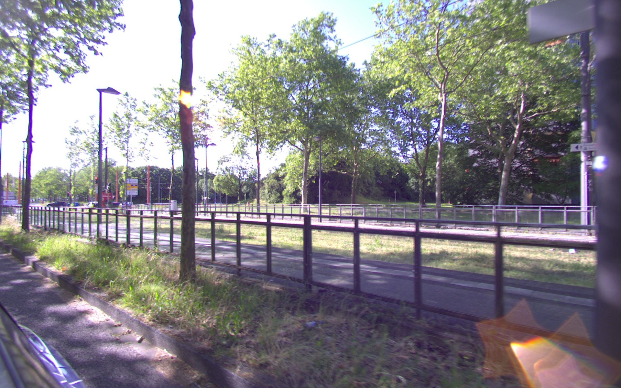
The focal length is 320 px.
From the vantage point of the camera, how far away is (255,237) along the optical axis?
12.3 meters

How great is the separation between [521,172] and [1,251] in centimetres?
3695

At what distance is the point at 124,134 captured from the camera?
1415 inches

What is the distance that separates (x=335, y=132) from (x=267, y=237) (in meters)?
17.9

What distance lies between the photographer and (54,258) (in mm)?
6970

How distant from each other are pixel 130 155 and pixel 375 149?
98.3 feet

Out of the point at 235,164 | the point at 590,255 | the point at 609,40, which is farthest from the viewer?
the point at 235,164

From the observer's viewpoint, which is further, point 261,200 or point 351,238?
point 261,200

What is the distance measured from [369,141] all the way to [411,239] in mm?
29576

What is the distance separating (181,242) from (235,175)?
182 ft

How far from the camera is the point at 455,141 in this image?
3225 cm

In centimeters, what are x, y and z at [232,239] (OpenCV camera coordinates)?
(-267, 166, 1181)

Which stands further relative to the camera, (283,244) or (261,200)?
(261,200)

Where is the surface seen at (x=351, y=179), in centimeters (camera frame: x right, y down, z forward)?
(769, -219, 5482)

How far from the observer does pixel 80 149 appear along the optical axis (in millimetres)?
42441

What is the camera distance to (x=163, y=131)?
3057 cm

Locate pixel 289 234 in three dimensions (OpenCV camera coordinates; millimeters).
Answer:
(-666, 1719, 13759)

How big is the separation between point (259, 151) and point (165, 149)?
14280 mm

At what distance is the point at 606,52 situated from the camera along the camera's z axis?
71.8 inches

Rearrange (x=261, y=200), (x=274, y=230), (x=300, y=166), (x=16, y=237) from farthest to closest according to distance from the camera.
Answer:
(x=261, y=200), (x=300, y=166), (x=274, y=230), (x=16, y=237)

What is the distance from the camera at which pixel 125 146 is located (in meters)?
37.1

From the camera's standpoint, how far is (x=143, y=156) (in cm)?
4077
